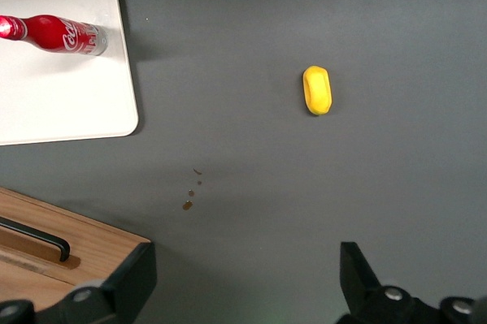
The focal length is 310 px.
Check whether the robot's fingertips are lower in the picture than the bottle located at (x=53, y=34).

yes

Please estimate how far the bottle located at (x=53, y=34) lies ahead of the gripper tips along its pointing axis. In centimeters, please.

29.3

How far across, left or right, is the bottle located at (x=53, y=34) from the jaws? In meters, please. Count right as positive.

-0.282

